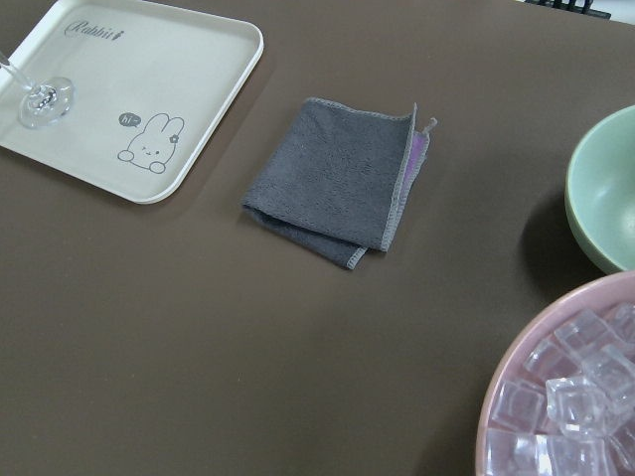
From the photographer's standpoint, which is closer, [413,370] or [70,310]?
[413,370]

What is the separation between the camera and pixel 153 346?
0.367m

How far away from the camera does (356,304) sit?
0.345 metres

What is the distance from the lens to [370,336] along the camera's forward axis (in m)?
0.334

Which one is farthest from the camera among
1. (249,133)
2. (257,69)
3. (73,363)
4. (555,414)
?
(257,69)

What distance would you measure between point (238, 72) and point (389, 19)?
0.158 meters

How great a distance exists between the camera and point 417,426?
0.303 meters

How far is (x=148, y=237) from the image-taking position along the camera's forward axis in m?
0.410

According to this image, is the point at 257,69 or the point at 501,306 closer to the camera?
the point at 501,306

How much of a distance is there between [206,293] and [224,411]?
0.307ft

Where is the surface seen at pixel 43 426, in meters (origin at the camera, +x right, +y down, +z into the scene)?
(-0.215, 0.148, 0.360)

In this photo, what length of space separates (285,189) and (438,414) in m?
0.206

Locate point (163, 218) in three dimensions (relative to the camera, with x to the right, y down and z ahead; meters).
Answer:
(-0.139, -0.018, 0.414)

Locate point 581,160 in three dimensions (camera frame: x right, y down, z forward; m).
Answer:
(0.172, -0.051, 0.299)

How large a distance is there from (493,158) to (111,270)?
336mm

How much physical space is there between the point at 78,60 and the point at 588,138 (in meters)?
0.527

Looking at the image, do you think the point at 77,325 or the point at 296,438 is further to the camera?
the point at 77,325

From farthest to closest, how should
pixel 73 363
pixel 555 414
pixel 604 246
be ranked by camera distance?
pixel 73 363, pixel 604 246, pixel 555 414

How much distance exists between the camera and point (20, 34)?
1.886 feet

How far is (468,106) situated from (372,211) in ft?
0.423

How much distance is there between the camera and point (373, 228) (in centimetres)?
35.5

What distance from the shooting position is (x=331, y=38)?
0.458m

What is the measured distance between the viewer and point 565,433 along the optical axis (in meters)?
0.222
